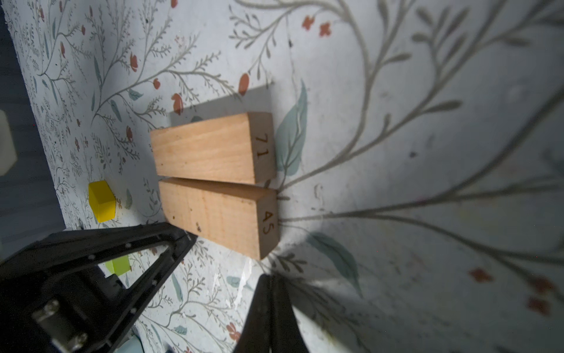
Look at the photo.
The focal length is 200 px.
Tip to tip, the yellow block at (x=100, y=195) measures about 41 mm.
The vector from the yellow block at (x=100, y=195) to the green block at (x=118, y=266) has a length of 76 mm.
